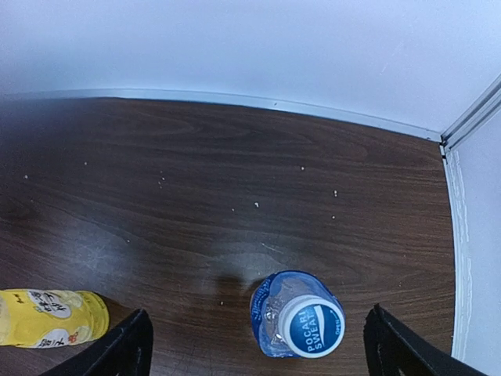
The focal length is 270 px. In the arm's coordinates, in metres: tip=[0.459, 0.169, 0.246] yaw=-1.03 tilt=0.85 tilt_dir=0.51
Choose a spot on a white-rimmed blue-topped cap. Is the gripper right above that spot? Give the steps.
White-rimmed blue-topped cap: pixel (313, 327)
Where the gripper would land: (255, 318)
Gap right in the image ≈ 0.025 m
Gap up in the image ≈ -0.003 m
Image right, in the arm's axes = (cos(yaw), sin(yaw)) = (cos(-1.03), sin(-1.03)) = (0.515, -0.857)
Image up, in the arm's axes = (-sin(yaw), cos(yaw)) = (0.857, 0.515)
Move = gap right × image right + gap up × image up = 0.025 × (0.515, -0.857) + (-0.003) × (0.857, 0.515) = (0.010, -0.023) m
Target = tip + move = (0.459, 0.169) + (0.010, -0.023) = (0.469, 0.146) m
Distance to move = √(0.010² + (-0.023)²) = 0.025 m
Lined up (within 0.02 m)? 0.025 ≥ 0.02, so no
